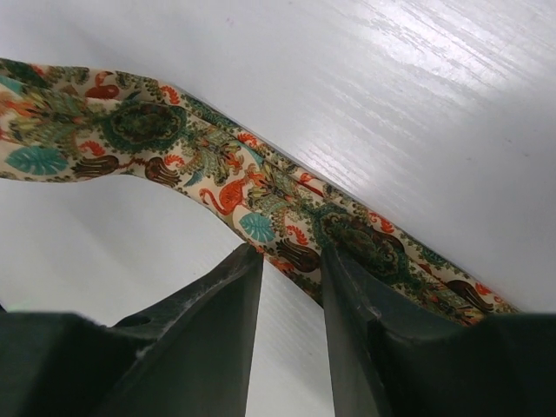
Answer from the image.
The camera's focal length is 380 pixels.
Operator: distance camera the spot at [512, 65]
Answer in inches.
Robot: About 4.3 in
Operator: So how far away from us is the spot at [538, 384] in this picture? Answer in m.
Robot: About 0.028 m
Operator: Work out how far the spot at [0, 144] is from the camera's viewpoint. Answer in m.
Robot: About 0.130 m
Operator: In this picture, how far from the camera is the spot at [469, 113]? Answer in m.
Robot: About 0.118 m
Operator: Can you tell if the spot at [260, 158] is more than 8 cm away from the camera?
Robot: Yes
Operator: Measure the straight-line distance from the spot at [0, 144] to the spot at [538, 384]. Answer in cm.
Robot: About 15.6 cm
